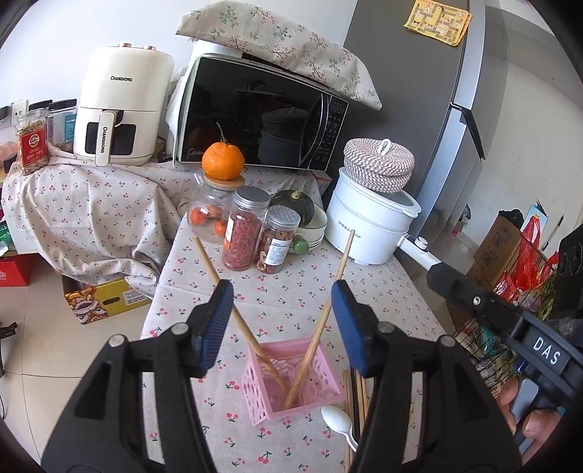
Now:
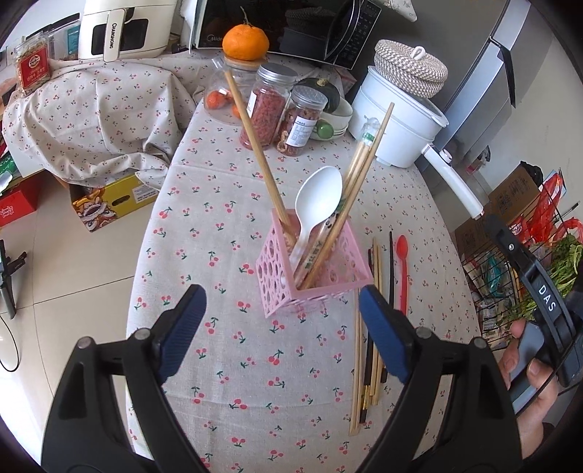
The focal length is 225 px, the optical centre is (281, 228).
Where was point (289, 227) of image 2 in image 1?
[264, 358]
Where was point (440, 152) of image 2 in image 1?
[415, 240]
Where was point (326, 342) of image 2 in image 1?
[312, 442]
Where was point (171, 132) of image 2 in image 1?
[158, 243]
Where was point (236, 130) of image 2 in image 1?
[218, 250]
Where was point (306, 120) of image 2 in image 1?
[281, 241]
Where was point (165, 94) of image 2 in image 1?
[152, 206]
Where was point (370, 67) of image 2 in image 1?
[341, 171]
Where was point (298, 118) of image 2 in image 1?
[273, 240]
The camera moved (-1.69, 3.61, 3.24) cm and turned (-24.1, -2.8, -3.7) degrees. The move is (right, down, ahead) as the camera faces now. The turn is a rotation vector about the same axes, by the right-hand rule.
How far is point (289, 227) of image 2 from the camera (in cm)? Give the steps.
In image 1: (264, 358)
Lens distortion: too large to triangulate
Depth ≈ 18.5 cm
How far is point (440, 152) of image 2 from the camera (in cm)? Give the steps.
In image 1: (415, 240)
Lens distortion: too large to triangulate
Depth ≈ 40.1 cm
